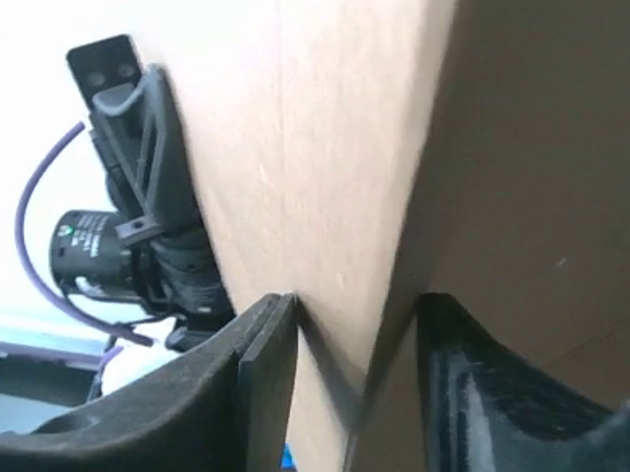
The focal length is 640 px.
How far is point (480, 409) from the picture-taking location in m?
0.076

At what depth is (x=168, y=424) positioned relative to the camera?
71 millimetres

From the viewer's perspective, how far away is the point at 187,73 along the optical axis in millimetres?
225

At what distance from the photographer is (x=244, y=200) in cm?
19.9

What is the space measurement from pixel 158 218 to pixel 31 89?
1.802 feet

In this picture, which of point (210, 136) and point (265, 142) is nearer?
point (265, 142)

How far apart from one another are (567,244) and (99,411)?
11.9 cm

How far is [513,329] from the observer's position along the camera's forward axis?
172 mm

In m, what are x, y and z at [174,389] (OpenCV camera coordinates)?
(-0.018, 0.020, 0.086)

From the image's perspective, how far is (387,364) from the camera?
0.131 m

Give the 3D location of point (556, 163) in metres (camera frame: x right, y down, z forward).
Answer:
(0.048, -0.015, 0.122)

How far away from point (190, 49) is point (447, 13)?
0.477 feet

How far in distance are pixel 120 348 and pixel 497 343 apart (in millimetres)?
551

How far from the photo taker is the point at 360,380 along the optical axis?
0.133m

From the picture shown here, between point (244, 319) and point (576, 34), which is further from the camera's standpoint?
point (244, 319)

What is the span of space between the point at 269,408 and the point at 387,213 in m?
0.041

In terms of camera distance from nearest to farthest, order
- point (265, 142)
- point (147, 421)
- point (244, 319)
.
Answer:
point (147, 421) < point (244, 319) < point (265, 142)

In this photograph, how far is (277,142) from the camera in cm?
14.2

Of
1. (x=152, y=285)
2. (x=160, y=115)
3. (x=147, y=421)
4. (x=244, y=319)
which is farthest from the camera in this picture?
(x=152, y=285)

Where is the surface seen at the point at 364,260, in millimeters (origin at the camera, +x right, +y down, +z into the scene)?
(9, 4, 113)

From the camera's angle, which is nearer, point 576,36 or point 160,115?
point 576,36

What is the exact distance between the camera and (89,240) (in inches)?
16.00

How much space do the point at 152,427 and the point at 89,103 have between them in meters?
0.357
